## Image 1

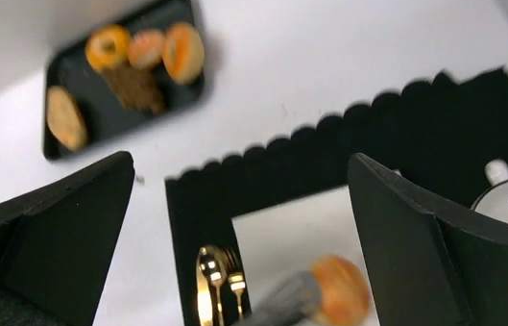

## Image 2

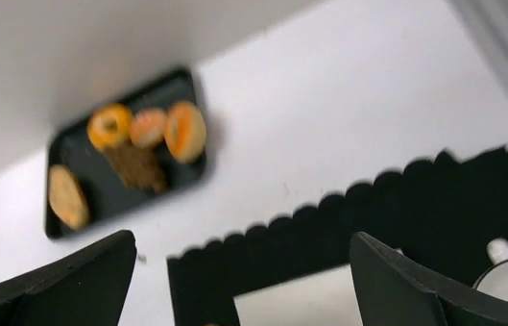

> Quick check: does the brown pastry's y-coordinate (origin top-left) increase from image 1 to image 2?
yes
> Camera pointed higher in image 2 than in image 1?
yes
